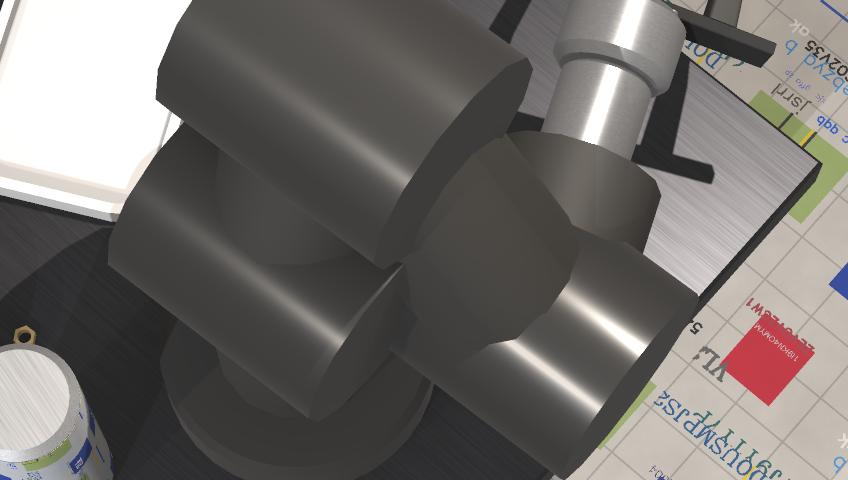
Compute the depth of the spot at pixel (88, 410) in camera coordinates. I need it in m.
about 1.126 metres
Guess how far the spot at pixel (750, 430) is from the lens. I need it in m.
about 1.867 metres
Roughly how far is the spot at pixel (214, 49) from the spot at pixel (399, 374) in the actual scene? I need it in m.
about 0.282 metres
